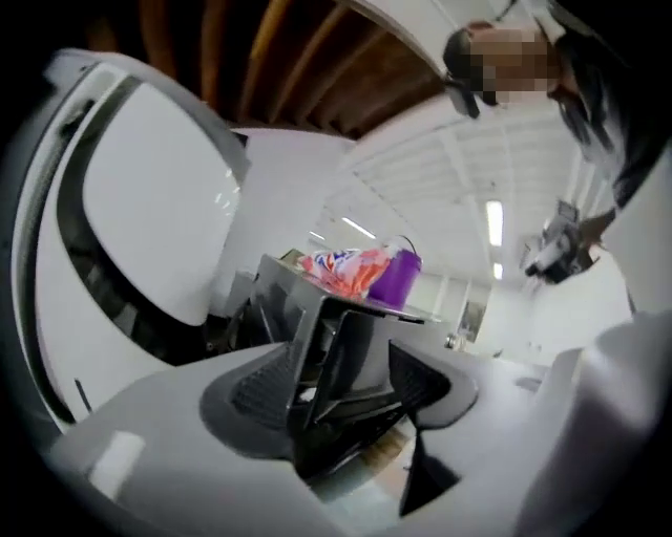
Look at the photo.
### What's the distance between point (274, 239) and point (435, 308)?
[1] 20 feet
[2] 8 feet
[3] 13 feet
[4] 30 feet
[1]

### Estimate the distance from the camera to point (274, 239).
[1] 7 feet
[2] 5 feet
[2]

### Let me know the depth of point (435, 308).
[1] 17 feet
[2] 9 feet
[1]

